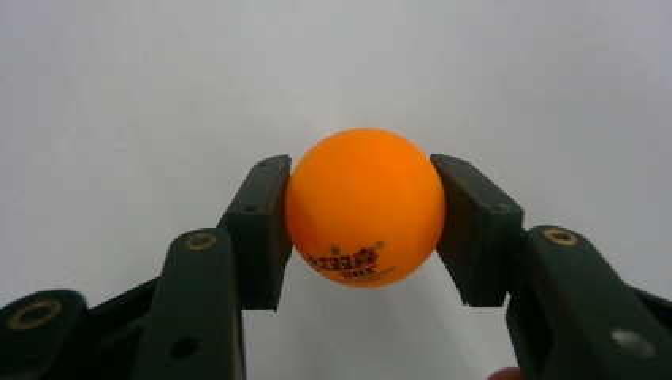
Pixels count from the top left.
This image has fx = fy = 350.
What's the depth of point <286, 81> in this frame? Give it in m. Roughly 0.164 m.
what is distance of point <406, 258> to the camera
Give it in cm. Close to 8.6 cm.
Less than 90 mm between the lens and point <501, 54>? No
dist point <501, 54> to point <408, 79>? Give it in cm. Looks like 4.4 cm.
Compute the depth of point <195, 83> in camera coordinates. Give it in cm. It's about 16.8 cm away.
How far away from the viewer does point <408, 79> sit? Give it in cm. The camera is 15.9 cm from point <408, 79>.
